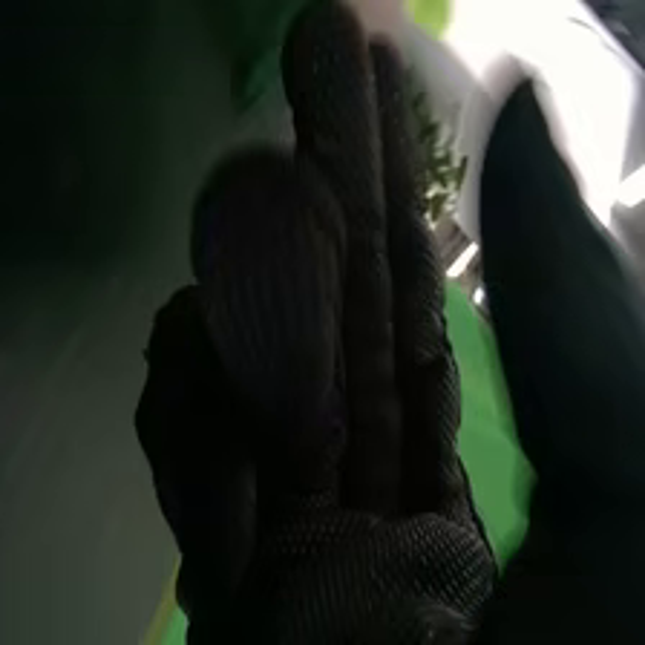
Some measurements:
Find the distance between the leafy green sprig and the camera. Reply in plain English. It's about 2.59 m away.
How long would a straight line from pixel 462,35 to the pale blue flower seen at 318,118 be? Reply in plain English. I can't answer that: there isn't a pale blue flower in the photo.
